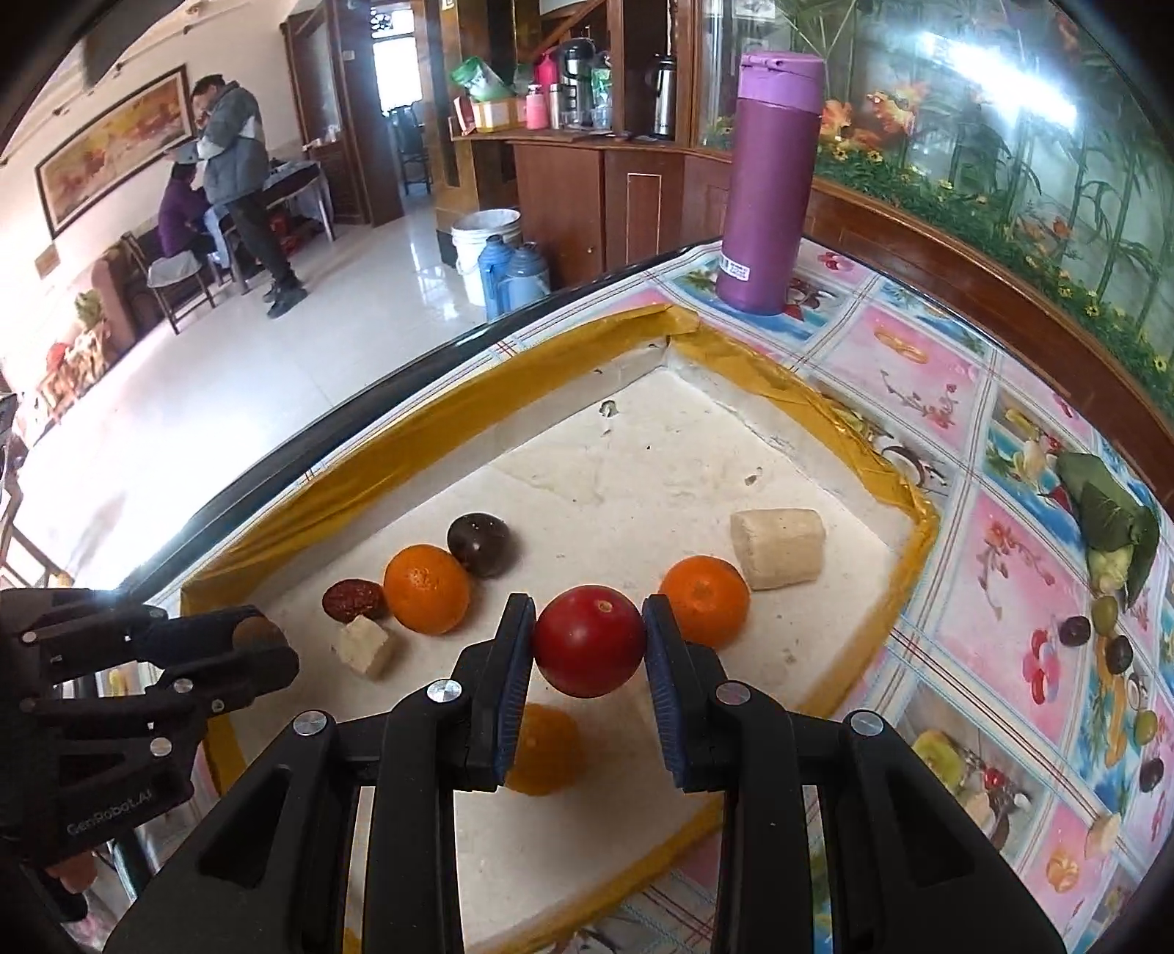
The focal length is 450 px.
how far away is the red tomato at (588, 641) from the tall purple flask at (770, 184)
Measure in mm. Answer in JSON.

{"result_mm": 321}

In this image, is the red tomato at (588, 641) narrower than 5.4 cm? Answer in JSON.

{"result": true}

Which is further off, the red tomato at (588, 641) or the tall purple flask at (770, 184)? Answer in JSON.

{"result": "tall purple flask"}

